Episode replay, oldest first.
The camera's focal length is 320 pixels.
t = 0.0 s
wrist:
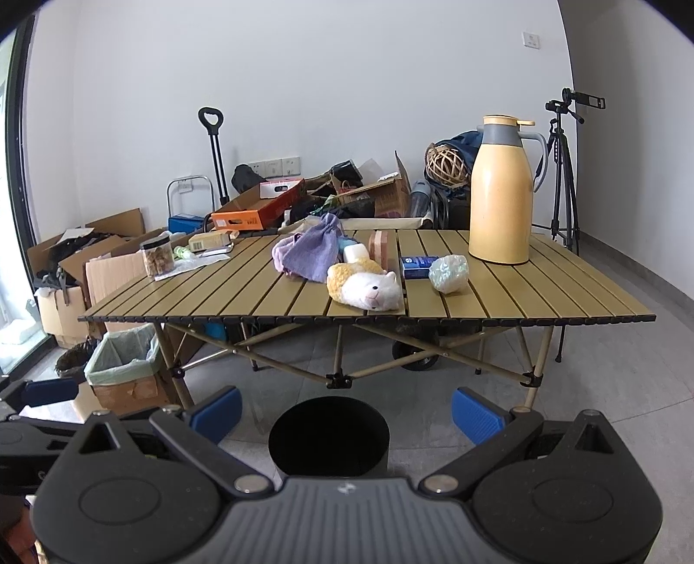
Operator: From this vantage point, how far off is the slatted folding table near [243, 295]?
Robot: about 565 mm
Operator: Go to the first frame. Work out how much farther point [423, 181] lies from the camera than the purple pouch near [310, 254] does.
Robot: about 479 mm
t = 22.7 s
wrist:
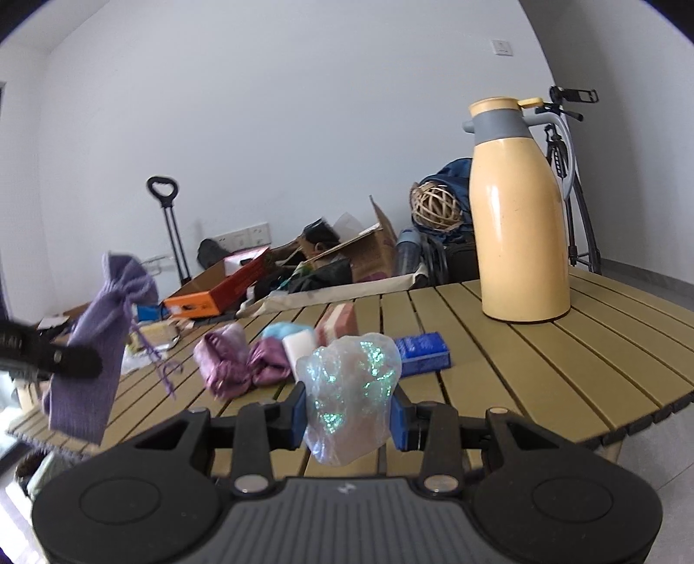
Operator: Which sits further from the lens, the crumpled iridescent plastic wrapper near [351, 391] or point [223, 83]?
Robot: point [223, 83]
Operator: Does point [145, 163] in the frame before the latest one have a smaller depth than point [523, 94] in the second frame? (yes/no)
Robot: no
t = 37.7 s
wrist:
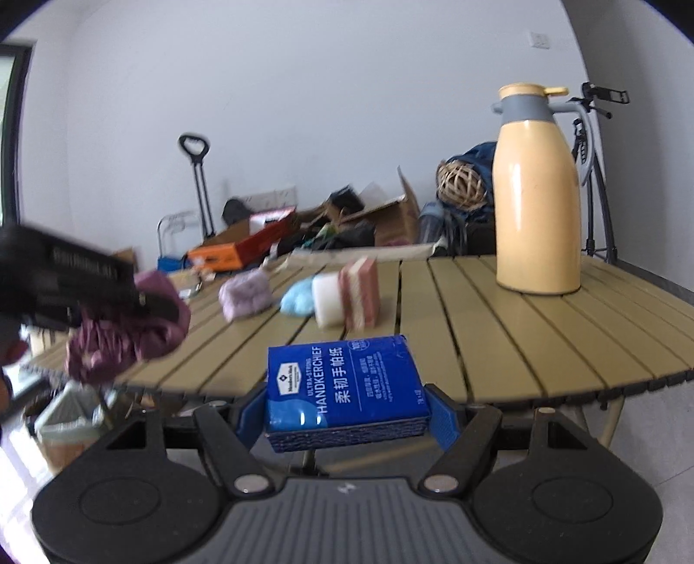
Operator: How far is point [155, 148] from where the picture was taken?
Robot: about 1285 mm
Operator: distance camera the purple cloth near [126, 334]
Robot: about 174 mm
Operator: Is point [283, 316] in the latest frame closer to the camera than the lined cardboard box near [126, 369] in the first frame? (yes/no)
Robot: yes
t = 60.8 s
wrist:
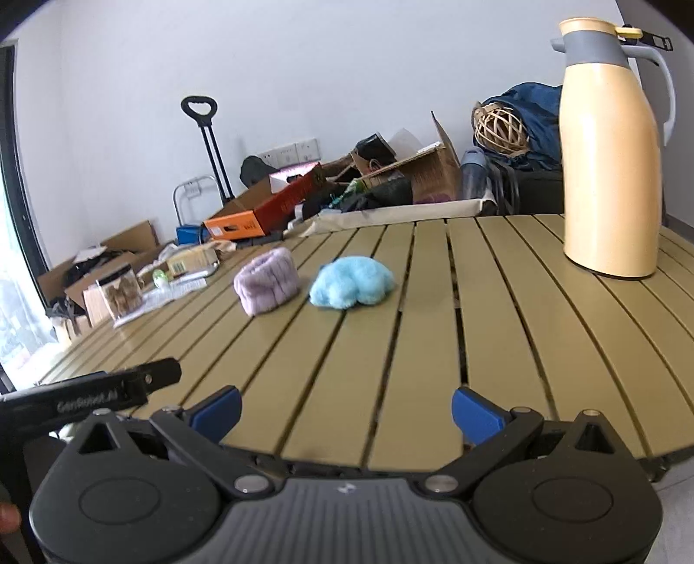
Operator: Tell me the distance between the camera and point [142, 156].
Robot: about 1261 mm
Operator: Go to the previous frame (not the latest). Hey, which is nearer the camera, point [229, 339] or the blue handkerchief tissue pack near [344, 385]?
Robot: the blue handkerchief tissue pack near [344, 385]
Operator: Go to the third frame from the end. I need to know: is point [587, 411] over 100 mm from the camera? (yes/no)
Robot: yes
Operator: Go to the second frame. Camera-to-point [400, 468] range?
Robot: about 206 mm
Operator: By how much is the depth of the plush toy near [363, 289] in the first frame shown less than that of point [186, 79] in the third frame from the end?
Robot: 651 mm
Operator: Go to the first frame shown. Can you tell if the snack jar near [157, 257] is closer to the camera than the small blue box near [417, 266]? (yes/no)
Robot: no
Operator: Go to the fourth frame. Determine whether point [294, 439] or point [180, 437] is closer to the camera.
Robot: point [180, 437]
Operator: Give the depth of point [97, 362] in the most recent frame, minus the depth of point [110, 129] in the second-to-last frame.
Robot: -882 mm
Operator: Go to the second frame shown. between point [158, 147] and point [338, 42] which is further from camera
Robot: point [158, 147]
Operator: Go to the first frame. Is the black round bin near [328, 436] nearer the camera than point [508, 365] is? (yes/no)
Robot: yes
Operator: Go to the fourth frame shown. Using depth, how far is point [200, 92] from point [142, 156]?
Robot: about 479 mm
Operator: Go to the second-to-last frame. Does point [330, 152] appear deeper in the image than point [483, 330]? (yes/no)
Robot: yes
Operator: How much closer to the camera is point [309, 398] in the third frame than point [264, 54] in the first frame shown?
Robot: 1019 mm
